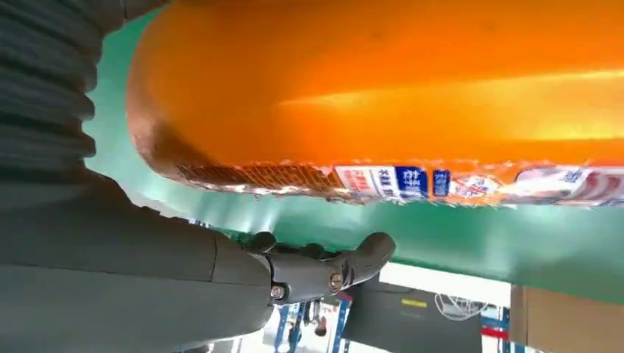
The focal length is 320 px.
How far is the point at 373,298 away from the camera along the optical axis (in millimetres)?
1066

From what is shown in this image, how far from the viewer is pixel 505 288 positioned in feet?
2.482

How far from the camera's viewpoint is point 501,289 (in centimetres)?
76.8

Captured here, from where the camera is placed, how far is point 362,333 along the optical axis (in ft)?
3.408

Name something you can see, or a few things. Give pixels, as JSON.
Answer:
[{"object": "bottle", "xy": [382, 89]}]
